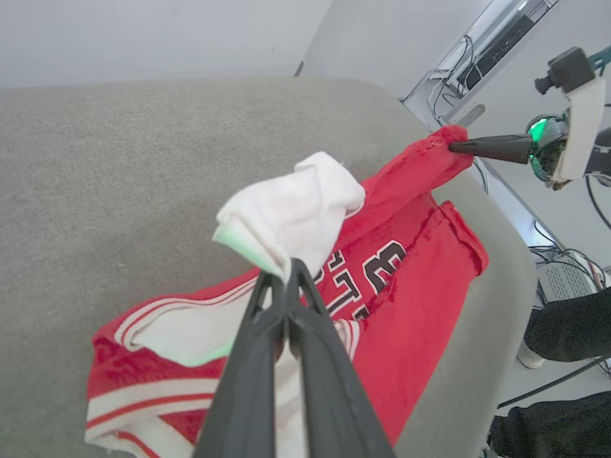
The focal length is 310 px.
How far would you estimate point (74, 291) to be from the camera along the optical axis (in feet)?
0.608

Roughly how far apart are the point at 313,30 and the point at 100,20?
35.3cm

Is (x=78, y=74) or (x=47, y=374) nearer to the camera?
(x=47, y=374)

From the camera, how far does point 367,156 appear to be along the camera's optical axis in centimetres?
42.2

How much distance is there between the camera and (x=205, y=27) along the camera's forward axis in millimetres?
441

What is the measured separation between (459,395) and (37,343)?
330mm

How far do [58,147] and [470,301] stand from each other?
1.401 ft

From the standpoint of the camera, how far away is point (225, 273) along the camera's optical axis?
0.236 meters

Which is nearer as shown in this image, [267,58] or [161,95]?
[161,95]

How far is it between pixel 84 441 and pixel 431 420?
0.251 metres

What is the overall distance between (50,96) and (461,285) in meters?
0.453

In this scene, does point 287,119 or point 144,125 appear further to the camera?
point 287,119

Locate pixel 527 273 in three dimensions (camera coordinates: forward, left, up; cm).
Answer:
(46.9, -31.7, -6.4)

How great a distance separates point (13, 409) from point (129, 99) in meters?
0.268

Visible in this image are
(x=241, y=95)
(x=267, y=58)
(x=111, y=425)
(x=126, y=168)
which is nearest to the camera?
(x=111, y=425)

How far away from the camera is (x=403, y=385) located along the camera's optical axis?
0.263 m

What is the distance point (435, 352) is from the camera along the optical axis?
0.297 meters

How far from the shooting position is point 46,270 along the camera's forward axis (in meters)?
0.184

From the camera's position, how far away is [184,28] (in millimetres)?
424

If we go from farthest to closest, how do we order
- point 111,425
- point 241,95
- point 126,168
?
point 241,95, point 126,168, point 111,425

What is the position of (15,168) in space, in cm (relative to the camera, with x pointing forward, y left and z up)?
(21.0, 21.0, 4.4)

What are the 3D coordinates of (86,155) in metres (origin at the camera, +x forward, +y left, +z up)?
(0.242, 0.177, 0.060)

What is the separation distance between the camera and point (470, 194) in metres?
0.503
